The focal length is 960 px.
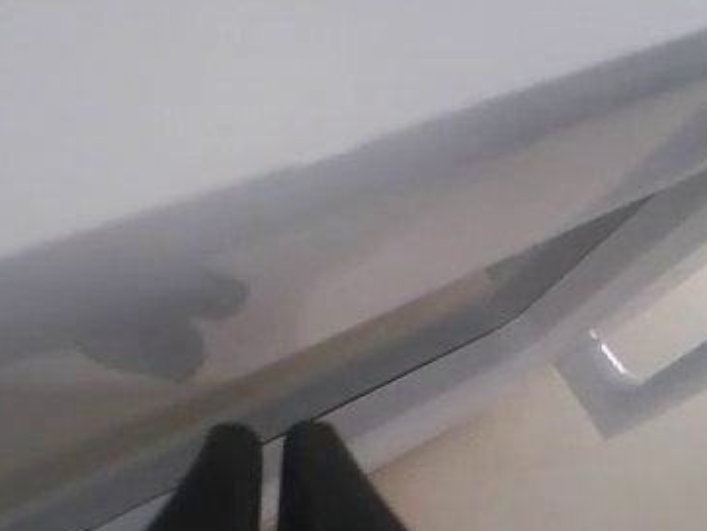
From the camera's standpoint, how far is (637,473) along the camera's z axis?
0.401m

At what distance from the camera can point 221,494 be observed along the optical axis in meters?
0.096

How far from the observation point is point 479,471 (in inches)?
14.81

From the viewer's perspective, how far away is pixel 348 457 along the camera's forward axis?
10.7cm

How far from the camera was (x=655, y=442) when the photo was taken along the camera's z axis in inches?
16.26

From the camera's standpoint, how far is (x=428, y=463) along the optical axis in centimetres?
37.0

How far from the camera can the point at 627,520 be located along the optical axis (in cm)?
38.7

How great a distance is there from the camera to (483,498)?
0.370 metres

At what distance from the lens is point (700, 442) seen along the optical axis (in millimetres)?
421

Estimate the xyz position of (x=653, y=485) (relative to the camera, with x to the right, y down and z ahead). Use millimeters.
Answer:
(121, 90, 401)
